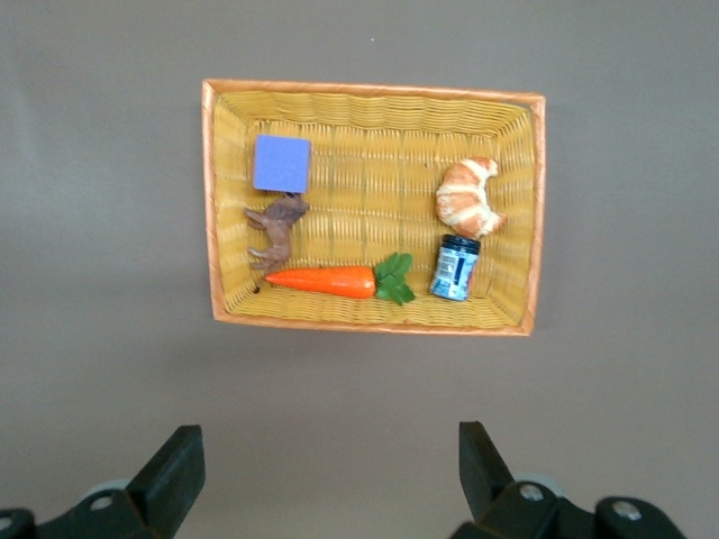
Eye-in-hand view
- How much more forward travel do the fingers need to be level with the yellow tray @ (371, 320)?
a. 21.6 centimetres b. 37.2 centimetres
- b.
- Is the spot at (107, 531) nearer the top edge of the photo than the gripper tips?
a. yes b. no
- b.
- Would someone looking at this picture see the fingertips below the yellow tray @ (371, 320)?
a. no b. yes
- b.
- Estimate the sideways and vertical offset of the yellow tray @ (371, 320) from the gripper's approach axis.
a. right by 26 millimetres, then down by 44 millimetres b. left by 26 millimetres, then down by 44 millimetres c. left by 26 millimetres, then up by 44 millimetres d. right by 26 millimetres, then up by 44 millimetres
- a.
